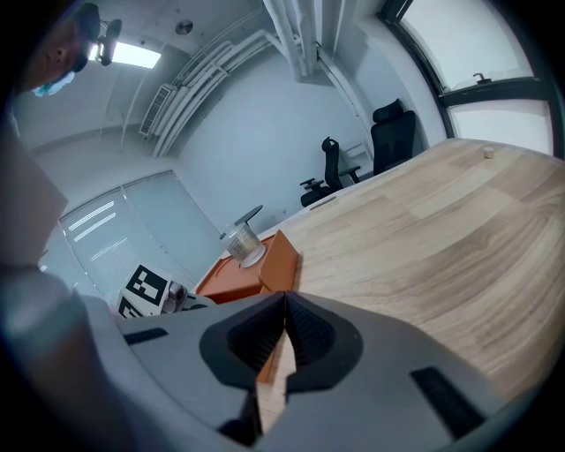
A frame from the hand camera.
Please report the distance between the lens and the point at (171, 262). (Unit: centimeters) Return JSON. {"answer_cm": 162.2}
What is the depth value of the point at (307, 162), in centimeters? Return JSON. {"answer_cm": 185.7}
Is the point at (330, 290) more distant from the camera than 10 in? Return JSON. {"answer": false}
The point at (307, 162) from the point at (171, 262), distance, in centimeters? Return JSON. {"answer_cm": 253.8}
